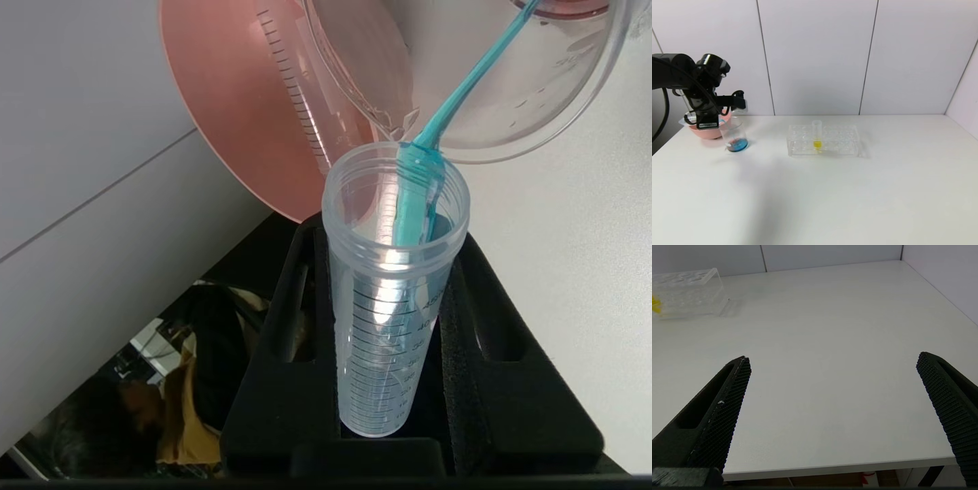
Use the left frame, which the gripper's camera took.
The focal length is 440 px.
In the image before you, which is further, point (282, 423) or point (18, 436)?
point (18, 436)

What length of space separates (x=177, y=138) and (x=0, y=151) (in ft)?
0.526

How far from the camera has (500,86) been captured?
0.216 metres

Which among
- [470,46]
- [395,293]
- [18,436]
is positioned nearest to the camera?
[395,293]

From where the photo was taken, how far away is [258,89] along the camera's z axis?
28.4cm

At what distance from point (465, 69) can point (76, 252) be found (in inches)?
14.71

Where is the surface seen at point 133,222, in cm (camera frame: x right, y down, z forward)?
(-19.8, -2.3, 45.7)

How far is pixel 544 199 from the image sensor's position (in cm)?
24.1

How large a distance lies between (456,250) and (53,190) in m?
0.341

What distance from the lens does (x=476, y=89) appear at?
0.228 metres

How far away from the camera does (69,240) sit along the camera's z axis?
0.397 meters

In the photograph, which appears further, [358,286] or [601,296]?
[601,296]

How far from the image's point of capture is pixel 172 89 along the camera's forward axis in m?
0.373

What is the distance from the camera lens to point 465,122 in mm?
245

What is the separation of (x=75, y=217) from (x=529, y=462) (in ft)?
1.328

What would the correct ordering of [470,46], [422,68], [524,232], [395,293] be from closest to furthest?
[395,293] → [470,46] → [422,68] → [524,232]

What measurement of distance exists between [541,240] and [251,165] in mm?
189

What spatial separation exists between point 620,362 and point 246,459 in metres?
0.305

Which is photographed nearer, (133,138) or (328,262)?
(328,262)

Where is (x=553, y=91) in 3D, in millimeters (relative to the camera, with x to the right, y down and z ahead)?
(106, -71, 198)

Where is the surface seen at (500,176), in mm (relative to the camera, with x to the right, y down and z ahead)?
(102, -40, 251)

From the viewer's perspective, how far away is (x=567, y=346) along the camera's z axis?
311 mm

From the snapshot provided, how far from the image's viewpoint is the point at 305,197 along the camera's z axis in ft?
0.912
